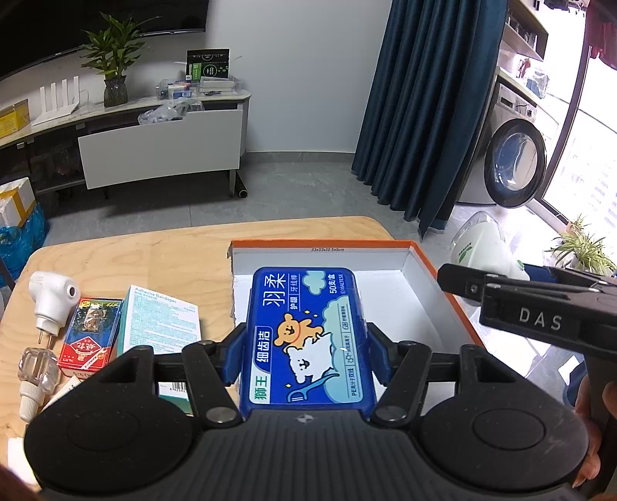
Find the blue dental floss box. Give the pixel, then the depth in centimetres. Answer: (306, 335), 13.3 cm
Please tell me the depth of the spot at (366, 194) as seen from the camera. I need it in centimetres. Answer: 145.5 cm.
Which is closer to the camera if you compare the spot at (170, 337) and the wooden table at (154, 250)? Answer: The spot at (170, 337).
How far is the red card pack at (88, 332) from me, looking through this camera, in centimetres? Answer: 21.6 cm.
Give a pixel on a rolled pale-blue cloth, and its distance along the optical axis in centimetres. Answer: No rolled pale-blue cloth visible.
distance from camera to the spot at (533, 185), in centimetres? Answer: 98.9 cm.
